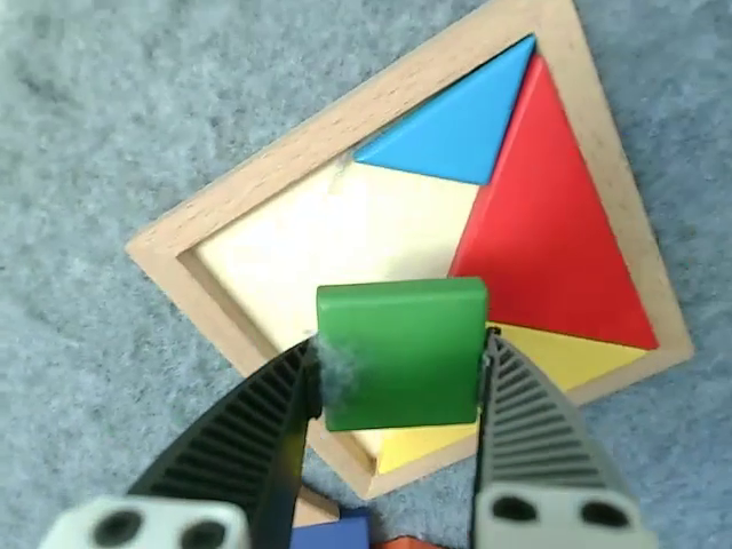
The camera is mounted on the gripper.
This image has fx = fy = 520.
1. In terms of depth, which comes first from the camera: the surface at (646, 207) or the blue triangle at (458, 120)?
The blue triangle at (458, 120)
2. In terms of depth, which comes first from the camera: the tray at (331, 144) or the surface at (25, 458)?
The tray at (331, 144)
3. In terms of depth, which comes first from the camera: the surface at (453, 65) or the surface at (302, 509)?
The surface at (453, 65)
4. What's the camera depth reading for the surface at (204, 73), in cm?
12 cm
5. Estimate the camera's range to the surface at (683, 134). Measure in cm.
13 cm
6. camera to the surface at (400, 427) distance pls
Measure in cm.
13 cm
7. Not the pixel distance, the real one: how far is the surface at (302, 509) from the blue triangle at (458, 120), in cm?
14 cm
